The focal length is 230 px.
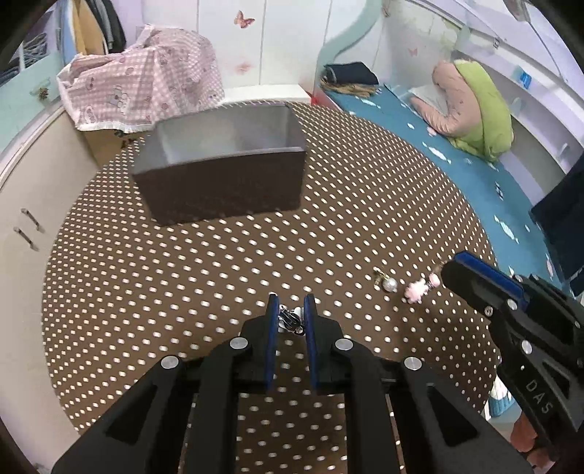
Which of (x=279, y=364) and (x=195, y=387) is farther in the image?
(x=279, y=364)

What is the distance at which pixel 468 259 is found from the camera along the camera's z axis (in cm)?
10.5

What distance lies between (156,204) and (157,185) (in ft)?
0.077

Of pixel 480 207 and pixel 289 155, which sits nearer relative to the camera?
pixel 289 155

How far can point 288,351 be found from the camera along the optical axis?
0.486ft

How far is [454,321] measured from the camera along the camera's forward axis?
0.163m

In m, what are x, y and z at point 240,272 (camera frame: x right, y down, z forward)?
(-0.043, 0.022, 0.179)

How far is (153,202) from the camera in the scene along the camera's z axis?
16.8 cm

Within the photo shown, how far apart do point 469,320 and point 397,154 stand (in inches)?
10.00

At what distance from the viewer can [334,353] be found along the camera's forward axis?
0.249ft

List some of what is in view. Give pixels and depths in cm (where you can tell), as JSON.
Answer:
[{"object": "bed", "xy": [475, 190], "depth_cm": 78.1}, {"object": "silver charm", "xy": [290, 318]}, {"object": "pink checked cloth", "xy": [146, 77], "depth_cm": 48.0}, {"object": "pink-and-white charm", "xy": [416, 291], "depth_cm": 17.0}, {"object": "counter", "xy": [365, 204], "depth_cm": 23.0}]

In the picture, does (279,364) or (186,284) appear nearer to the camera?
(279,364)

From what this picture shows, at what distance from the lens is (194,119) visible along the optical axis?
0.649 feet

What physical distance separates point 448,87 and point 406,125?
1.517 feet

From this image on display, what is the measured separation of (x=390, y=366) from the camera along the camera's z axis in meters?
0.070

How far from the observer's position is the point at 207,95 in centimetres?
97.6

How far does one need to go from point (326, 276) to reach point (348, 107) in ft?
3.899

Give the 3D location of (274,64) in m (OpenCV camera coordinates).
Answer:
(-0.126, -1.210, 1.152)
